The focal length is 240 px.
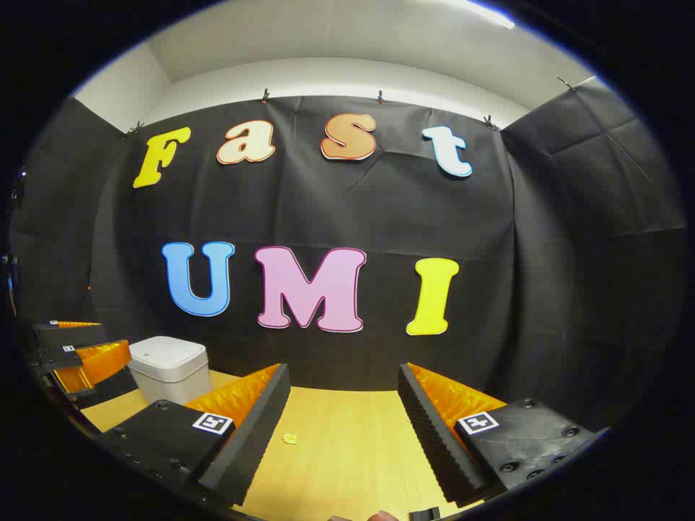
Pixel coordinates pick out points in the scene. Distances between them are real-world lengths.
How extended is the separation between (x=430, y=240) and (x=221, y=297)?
2.576 ft

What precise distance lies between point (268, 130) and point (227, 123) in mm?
218

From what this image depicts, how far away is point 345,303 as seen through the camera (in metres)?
0.748

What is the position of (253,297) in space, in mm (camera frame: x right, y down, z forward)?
(-332, 147, 759)

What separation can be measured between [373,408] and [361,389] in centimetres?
12.9

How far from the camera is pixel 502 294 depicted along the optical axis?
2.543 feet

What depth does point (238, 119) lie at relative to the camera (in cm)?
74.1

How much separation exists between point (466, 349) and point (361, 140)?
1012mm

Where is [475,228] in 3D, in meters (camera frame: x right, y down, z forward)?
(0.482, -0.141, 0.775)

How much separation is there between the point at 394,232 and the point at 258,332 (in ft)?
2.073

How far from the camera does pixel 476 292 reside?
0.773m

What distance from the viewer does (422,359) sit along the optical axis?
0.774m

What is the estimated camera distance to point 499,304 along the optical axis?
774 mm

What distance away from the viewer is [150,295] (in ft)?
2.455

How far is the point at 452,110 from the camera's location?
0.831 meters

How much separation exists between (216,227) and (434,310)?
856mm

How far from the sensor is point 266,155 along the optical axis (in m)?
0.753

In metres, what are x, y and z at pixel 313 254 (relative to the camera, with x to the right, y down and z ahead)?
(-0.112, -0.023, 0.754)
